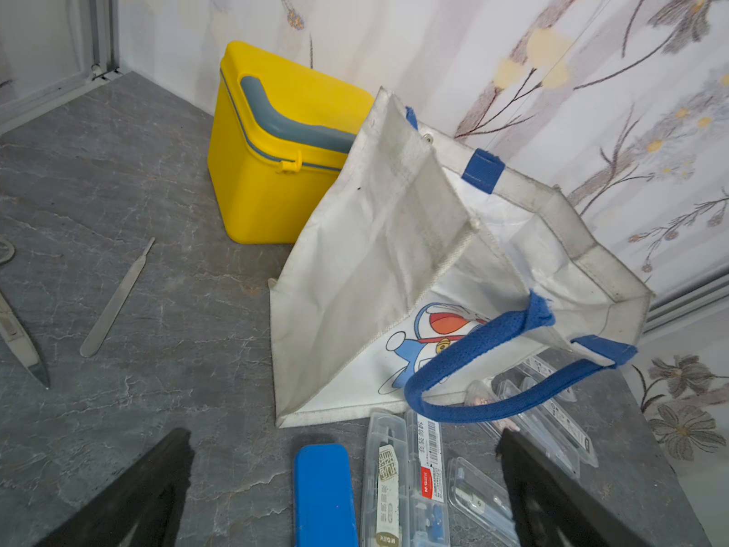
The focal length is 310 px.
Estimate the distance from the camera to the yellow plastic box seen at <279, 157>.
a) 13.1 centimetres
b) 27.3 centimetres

b

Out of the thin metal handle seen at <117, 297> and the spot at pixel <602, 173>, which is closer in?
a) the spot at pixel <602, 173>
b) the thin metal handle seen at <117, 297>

b

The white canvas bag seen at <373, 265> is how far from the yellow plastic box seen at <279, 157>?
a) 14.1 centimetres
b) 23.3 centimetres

a

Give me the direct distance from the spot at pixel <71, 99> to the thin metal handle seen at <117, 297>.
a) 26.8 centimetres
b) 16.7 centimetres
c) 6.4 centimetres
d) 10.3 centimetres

a

